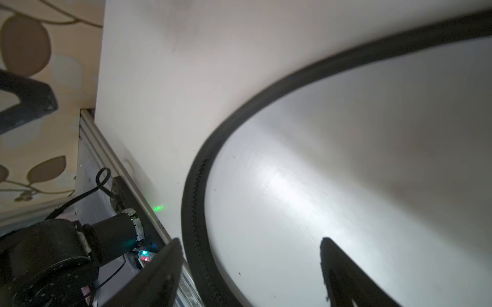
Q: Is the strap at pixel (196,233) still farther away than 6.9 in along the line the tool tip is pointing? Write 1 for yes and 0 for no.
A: 0
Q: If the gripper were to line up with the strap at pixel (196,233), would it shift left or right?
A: left
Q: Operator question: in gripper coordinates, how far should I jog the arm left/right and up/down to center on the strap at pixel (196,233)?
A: 2.6 in to the left and 3.9 in down
